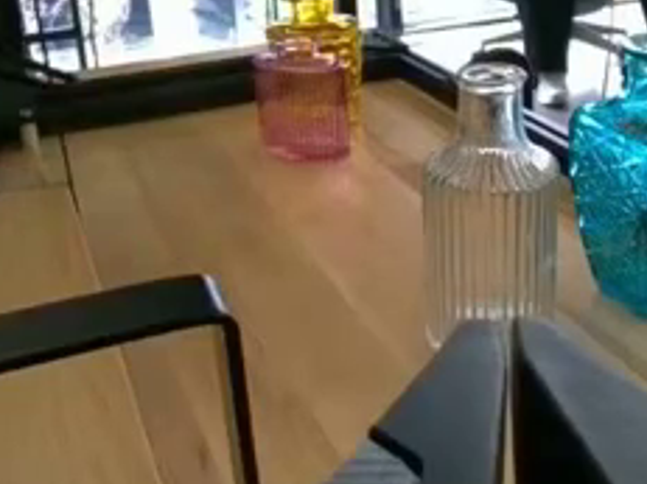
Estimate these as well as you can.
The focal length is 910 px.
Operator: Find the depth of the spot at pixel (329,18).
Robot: approx. 68.4 centimeters
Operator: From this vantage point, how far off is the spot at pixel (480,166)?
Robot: approx. 36.8 centimeters
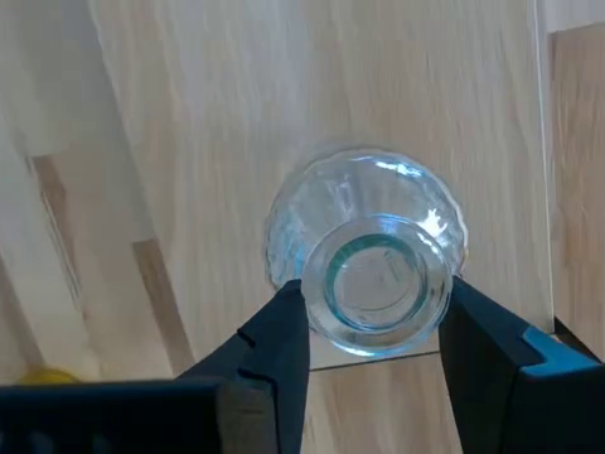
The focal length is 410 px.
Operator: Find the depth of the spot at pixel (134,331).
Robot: approx. 28.2 centimeters
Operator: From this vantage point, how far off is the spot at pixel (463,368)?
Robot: approx. 8.0 centimeters
